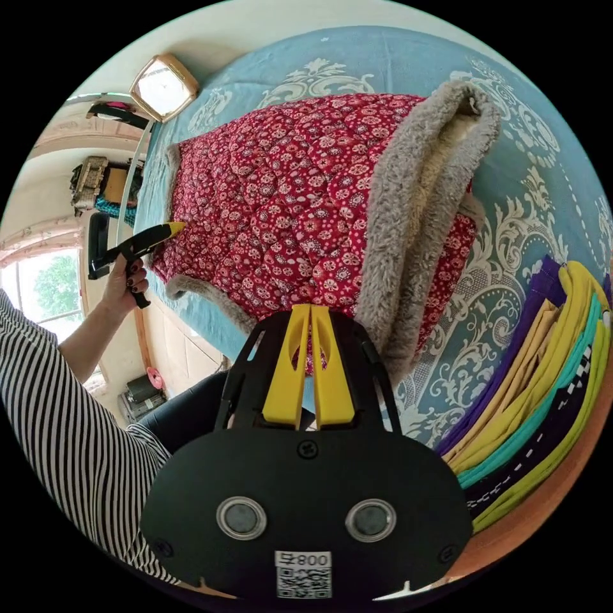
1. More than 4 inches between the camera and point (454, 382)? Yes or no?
yes
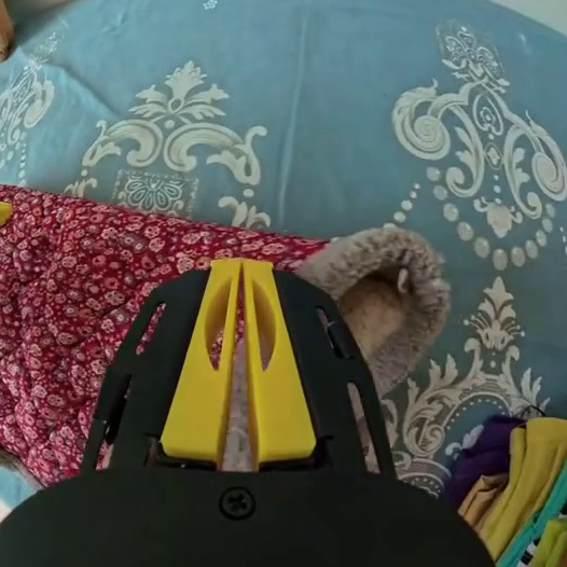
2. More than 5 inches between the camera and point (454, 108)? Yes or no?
yes
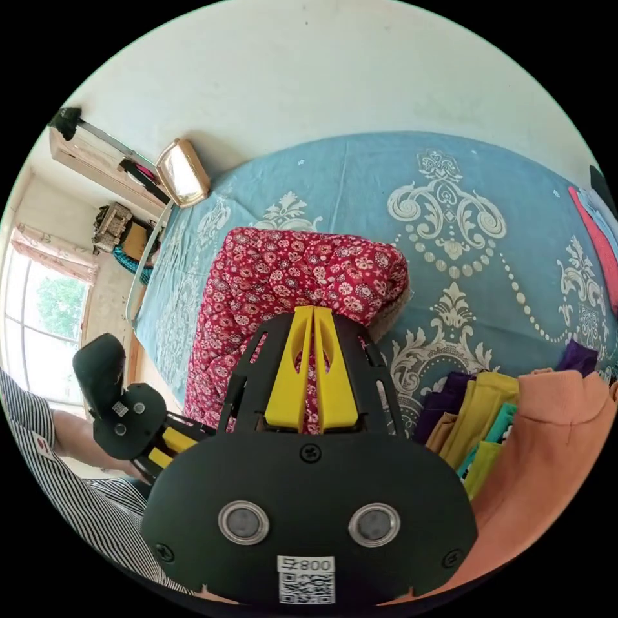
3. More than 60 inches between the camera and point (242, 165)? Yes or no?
no
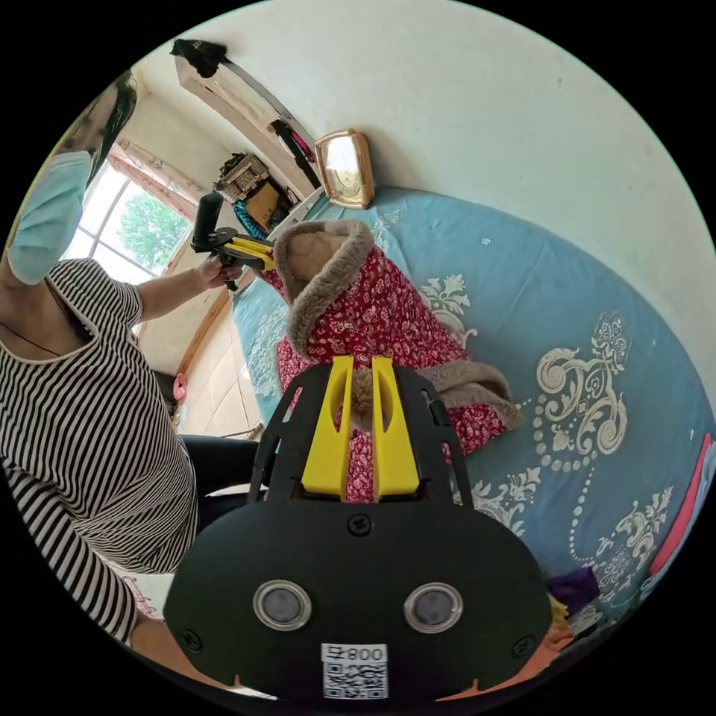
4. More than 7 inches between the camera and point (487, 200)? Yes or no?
yes
